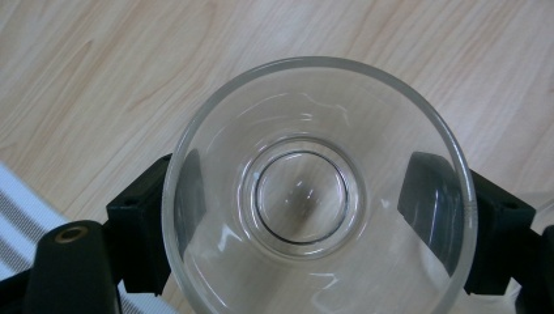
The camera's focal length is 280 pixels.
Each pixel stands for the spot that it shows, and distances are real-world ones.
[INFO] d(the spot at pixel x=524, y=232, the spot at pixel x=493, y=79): 16 centimeters
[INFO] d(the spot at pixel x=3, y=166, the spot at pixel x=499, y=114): 34 centimeters
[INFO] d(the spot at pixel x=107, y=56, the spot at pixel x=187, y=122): 8 centimeters
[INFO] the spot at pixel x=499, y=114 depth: 18 centimeters
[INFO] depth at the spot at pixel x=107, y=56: 21 centimeters
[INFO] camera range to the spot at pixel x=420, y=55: 19 centimeters
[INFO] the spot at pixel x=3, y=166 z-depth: 20 centimeters
